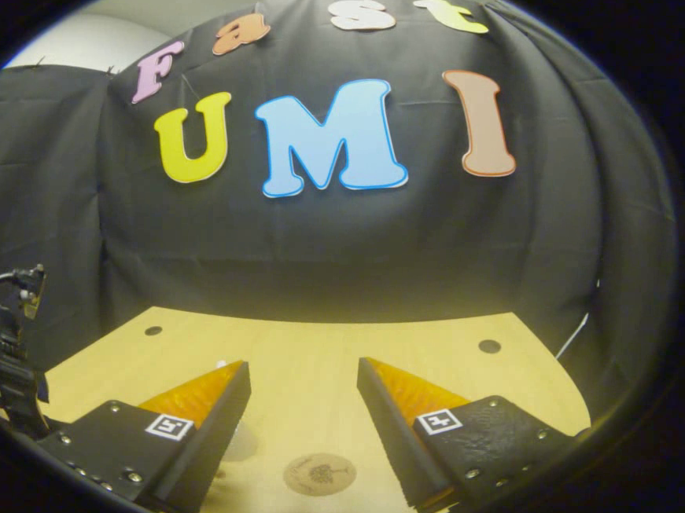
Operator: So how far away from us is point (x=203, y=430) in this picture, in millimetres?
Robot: 62
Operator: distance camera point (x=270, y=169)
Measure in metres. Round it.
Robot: 0.60
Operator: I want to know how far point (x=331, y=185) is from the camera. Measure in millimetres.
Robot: 570
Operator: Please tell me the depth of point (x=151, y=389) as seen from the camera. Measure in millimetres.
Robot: 309
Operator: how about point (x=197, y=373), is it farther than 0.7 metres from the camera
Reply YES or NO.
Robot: NO
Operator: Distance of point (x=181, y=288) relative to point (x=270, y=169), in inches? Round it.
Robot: 22
